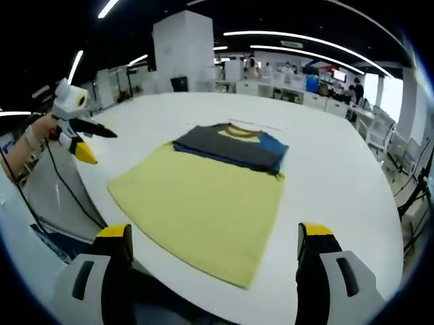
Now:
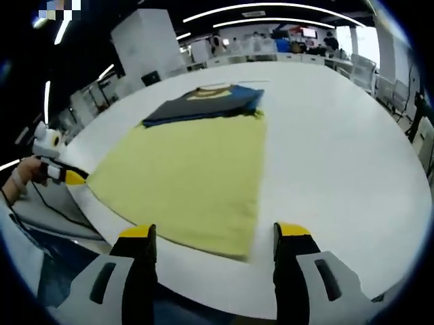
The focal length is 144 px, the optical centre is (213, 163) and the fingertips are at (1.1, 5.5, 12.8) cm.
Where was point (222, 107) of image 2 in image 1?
[252, 160]
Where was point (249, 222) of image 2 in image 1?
[254, 266]
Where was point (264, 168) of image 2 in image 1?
[273, 231]
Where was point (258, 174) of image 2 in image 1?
[268, 234]
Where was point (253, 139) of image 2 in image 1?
[270, 202]
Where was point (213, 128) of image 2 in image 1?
[238, 178]
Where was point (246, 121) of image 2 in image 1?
[268, 181]
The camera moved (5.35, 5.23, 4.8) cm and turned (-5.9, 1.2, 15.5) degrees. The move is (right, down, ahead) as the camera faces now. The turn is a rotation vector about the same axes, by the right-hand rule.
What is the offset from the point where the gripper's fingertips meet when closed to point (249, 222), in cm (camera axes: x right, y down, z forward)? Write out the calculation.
Same point in image 1: (254, 266)
Lens distortion: too large to triangulate
Estimated depth: about 12.1 cm
Right of the camera: about 3.3 cm
Down from the camera: about 5.4 cm
Offset = (right, down, depth) - fingertips = (3.3, 5.4, 12.1) - (1.1, 5.5, 12.8) = (2.2, -0.1, -0.7) cm
Between the fingers? maybe
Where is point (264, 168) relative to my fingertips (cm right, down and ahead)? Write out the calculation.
Same point in image 1: (273, 231)
Lens distortion: too large to triangulate
Estimated depth: about 16.2 cm
Right of the camera: about 6.0 cm
Down from the camera: about 0.7 cm
Offset = (right, down, depth) - fingertips = (6.0, 0.7, 16.2) - (1.1, 5.5, 12.8) = (4.9, -4.8, 3.4) cm
Between the fingers? no
